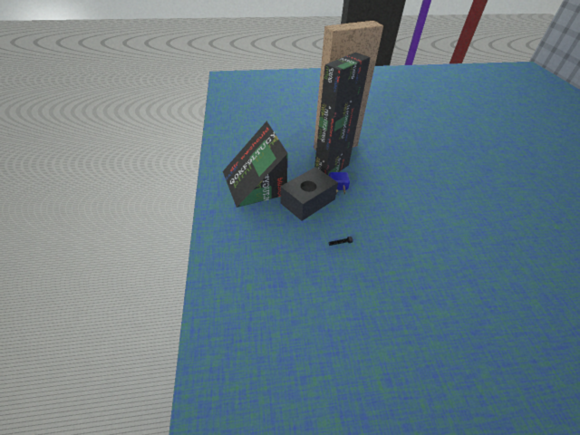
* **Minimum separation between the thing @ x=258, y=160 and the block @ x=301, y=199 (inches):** 0.3
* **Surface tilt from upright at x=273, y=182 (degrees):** 0
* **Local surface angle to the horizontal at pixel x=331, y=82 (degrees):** 90
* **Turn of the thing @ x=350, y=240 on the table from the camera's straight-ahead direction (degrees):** 74
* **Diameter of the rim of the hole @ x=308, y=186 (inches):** 1.0
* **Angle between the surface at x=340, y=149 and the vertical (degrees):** 0
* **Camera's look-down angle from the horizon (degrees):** 47
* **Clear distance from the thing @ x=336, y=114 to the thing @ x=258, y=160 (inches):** 2.4
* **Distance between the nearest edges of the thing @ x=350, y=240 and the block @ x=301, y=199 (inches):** 2.2
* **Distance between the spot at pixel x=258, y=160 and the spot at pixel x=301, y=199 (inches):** 3.8
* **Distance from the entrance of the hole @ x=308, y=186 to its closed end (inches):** 0.3
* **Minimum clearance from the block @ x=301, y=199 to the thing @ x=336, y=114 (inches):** 0.7
